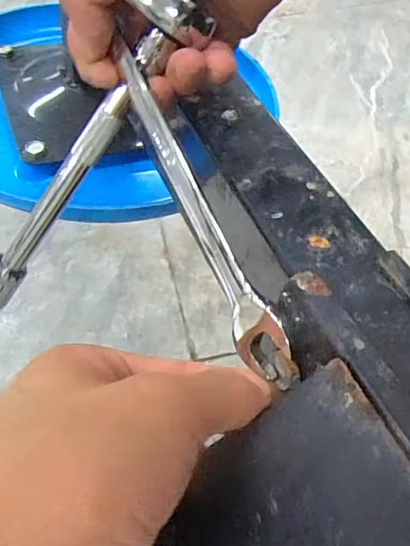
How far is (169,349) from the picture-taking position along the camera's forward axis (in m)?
0.643

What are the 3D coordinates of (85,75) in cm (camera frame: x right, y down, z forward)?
(-5.1, -8.5, 20.7)

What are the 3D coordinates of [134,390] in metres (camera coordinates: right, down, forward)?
(-0.018, 0.029, 0.124)

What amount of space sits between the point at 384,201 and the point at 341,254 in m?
0.671

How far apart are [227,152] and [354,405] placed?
11.2 centimetres

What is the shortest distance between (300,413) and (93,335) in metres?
0.531

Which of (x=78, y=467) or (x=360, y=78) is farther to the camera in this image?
(x=360, y=78)

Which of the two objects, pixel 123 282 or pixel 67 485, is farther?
pixel 123 282

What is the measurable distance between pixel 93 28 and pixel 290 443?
164mm

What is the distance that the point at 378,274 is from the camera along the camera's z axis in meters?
0.174

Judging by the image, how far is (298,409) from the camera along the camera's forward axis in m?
0.152

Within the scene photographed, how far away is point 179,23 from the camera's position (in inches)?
7.52

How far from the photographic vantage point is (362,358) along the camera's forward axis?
152 mm

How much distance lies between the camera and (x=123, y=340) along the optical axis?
64.6 cm

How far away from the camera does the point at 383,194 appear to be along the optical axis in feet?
2.630

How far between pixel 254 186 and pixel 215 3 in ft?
0.271

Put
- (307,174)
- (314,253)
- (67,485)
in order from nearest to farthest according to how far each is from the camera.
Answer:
1. (67,485)
2. (314,253)
3. (307,174)

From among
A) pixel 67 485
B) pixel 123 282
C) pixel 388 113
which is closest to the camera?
pixel 67 485

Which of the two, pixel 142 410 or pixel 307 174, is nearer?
pixel 142 410

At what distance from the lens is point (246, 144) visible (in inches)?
8.31

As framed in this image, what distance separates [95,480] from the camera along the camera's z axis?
9.8 centimetres

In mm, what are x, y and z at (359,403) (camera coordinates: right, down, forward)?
(43, 36, 144)

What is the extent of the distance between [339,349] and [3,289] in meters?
0.179
